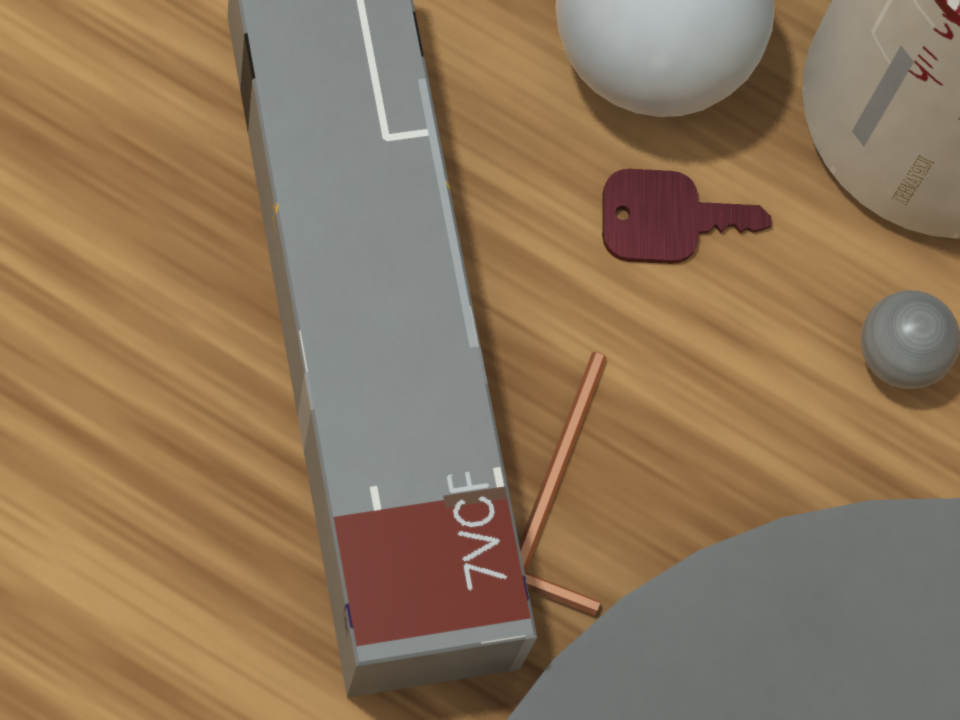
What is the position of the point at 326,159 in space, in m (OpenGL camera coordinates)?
(-0.038, 0.050, -0.770)

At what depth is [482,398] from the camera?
2.476 ft

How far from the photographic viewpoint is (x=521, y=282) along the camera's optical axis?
80.6cm

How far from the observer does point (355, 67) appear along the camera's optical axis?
0.778 m

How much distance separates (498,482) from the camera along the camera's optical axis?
2.456 ft

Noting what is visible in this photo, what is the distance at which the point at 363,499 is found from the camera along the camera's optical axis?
0.744 m

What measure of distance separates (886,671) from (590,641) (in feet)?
0.253

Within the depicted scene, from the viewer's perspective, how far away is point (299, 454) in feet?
2.576

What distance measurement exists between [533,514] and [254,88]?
0.129 m

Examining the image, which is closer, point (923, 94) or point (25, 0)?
point (923, 94)

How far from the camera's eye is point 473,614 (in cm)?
73.8

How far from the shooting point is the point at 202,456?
2.567ft

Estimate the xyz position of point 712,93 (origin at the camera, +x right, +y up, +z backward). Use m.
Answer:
(0.060, 0.068, -0.792)

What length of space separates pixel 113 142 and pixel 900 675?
0.245 metres

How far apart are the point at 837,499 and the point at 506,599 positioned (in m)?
0.105

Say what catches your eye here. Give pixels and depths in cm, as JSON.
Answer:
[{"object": "ball", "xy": [910, 339], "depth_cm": 78.5}, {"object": "key", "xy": [665, 216], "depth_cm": 81.2}]
